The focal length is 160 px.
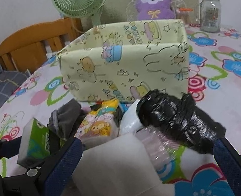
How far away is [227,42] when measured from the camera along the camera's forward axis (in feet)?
1.235

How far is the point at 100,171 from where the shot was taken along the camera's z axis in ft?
0.401

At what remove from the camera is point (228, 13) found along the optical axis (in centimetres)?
48.3

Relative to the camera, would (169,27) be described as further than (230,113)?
Yes

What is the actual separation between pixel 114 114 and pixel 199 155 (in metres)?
0.113

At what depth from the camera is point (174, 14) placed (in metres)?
0.511

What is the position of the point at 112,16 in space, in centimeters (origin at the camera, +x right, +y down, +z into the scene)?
(-4.7, -37.1, 66.0)

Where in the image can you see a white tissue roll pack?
[123,174]

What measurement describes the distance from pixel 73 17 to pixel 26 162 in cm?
52.3

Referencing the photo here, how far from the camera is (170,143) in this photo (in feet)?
0.589

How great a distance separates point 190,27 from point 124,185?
0.597m

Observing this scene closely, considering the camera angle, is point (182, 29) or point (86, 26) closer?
point (182, 29)

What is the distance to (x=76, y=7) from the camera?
0.459m

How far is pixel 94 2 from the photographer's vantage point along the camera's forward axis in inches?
17.87

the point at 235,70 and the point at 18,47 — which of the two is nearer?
the point at 235,70

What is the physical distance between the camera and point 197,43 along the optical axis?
1.310 feet

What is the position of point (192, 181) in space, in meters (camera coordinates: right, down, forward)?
(0.071, 0.089, 0.135)

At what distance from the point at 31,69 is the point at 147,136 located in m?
1.077
